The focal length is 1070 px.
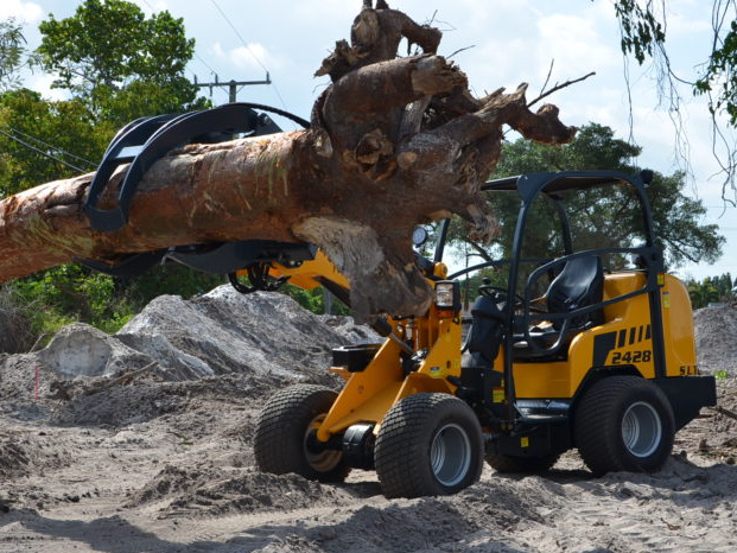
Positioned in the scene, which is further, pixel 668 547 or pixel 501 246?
pixel 501 246

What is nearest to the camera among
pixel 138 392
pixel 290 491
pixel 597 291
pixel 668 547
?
pixel 668 547

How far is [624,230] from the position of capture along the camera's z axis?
26774 millimetres

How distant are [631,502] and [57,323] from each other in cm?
1759

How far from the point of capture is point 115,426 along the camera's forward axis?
42.7 ft

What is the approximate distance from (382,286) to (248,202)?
2.81 feet

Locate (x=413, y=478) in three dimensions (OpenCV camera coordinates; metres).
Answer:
(0.29, 1.32, 6.92)

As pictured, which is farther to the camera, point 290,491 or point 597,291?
point 597,291

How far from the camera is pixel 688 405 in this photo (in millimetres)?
9287

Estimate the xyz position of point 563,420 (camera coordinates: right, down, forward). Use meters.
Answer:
(1.54, 1.14, 8.38)

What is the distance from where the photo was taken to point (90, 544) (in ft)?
19.7

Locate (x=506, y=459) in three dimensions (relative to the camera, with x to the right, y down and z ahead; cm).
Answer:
(119, 159, 917)

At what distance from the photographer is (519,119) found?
5601 millimetres

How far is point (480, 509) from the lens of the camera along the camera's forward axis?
6642 millimetres

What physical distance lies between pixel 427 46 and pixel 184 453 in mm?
6240

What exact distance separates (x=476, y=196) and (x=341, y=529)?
204cm

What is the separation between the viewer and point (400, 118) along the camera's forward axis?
540 cm

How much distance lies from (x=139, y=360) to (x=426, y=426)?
11.3 metres

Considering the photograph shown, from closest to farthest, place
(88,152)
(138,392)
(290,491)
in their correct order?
1. (290,491)
2. (138,392)
3. (88,152)

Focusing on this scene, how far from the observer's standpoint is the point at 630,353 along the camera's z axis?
8.87m

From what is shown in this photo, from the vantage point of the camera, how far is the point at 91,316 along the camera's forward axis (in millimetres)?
27317

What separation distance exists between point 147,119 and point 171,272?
27.5 m

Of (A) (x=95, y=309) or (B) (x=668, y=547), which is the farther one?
(A) (x=95, y=309)
